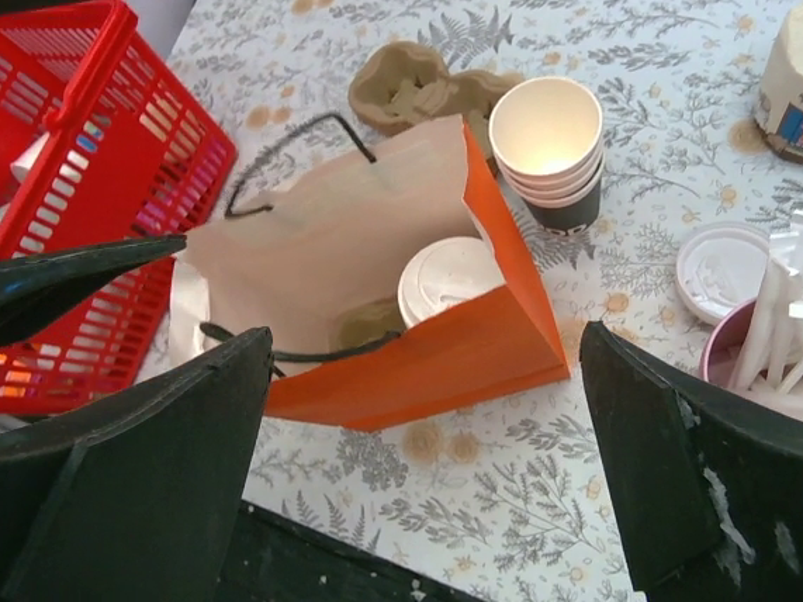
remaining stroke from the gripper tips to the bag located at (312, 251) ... 8in
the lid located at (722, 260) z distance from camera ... 19in
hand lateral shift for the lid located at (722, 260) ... 10in to the right
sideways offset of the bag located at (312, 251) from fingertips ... 4in to the left
